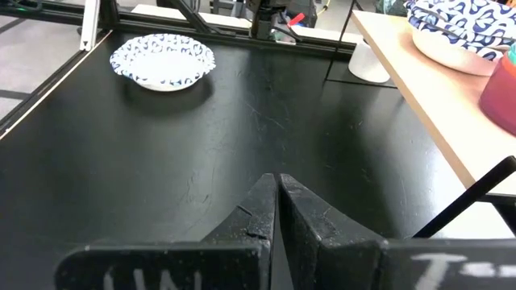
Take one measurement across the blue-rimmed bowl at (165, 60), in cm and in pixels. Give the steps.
Actual size ≈ 18.0 cm
Opposite edges: (110, 62), (214, 62)
Apparent size = 214 - 110 = 104 px
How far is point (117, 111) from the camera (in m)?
0.427
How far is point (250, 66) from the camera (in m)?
0.590
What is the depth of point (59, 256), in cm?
26.3
